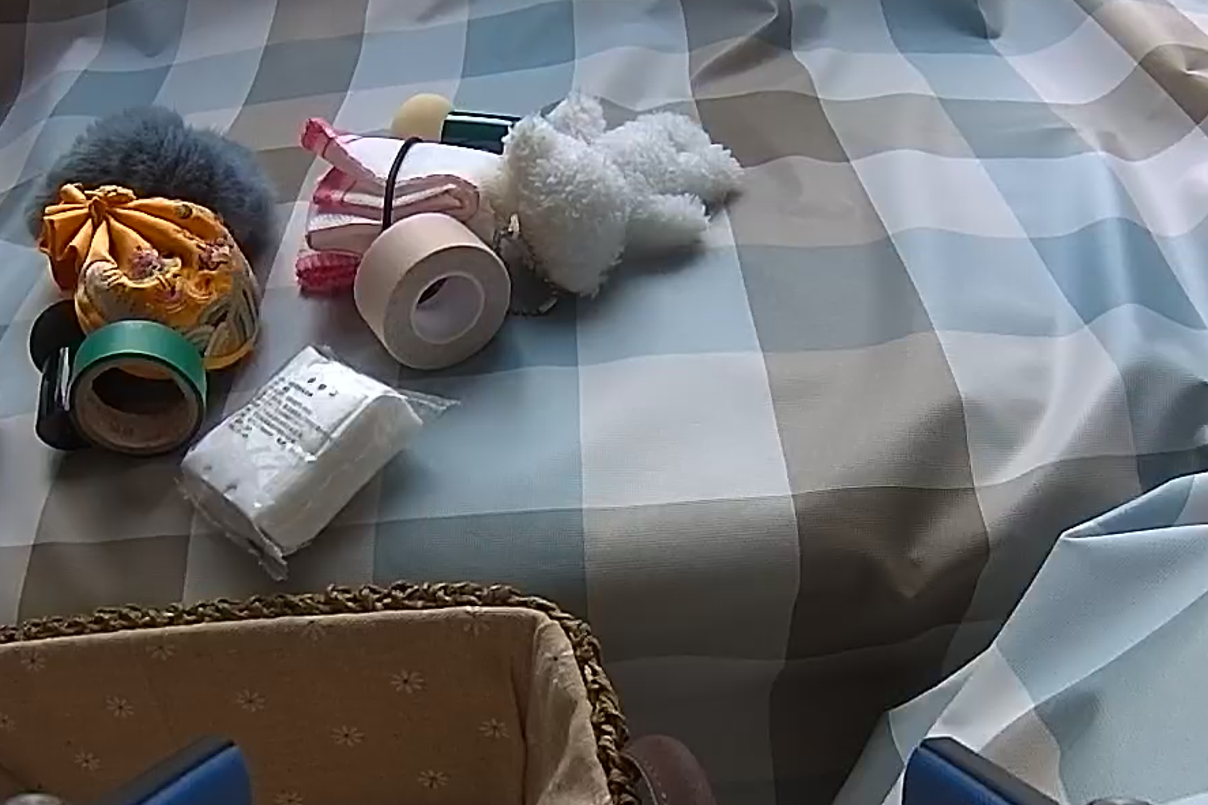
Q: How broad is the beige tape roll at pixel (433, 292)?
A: 4.7 centimeters
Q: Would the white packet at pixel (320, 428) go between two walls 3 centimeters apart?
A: no
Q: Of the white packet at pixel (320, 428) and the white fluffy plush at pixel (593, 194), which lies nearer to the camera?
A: the white packet
